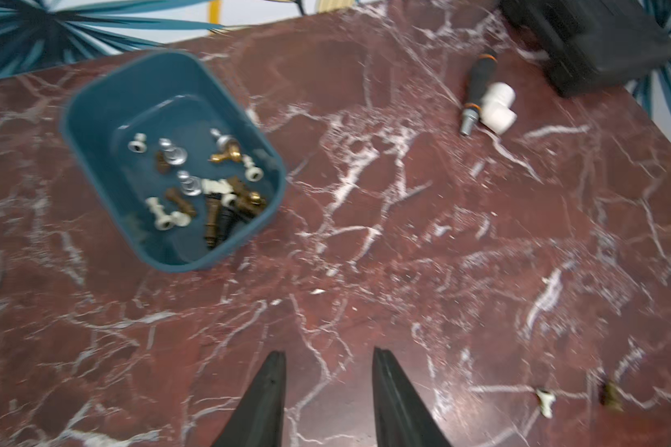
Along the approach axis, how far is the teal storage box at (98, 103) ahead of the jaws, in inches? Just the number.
11.0
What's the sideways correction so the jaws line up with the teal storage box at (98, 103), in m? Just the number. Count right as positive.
-0.272
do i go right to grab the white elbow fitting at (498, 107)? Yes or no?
yes
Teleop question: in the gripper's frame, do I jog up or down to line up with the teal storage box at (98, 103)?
up
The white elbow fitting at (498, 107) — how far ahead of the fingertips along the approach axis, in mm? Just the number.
361
